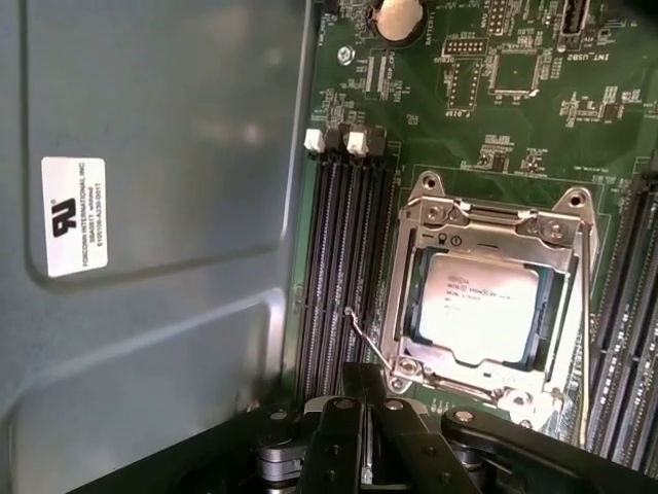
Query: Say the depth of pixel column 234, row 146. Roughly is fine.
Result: 6 inches
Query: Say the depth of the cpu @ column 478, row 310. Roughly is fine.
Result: 6 inches
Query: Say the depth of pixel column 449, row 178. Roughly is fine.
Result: 7 inches
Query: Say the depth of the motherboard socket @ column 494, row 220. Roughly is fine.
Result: 6 inches
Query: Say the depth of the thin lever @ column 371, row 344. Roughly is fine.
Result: 8 inches
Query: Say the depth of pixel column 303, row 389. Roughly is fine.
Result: 8 inches
